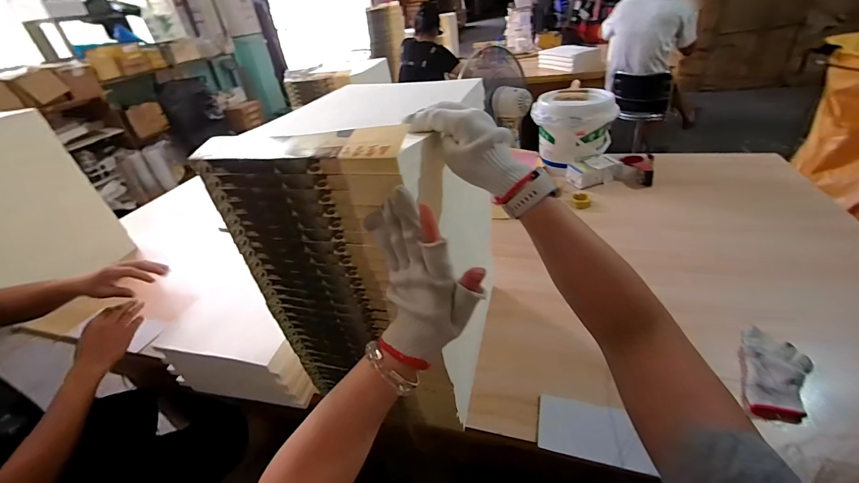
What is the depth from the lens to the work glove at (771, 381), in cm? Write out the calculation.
Opposite edges: (757, 327), (757, 418)
Actual size parallel to the image plane: about 15.8 cm
Apparent size = 418 - 327 = 91 px
Focal length: about 360 px
Distance from the camera = focal length * actual size / apparent size = 360 * 15.8 / 91 = 62.5 cm
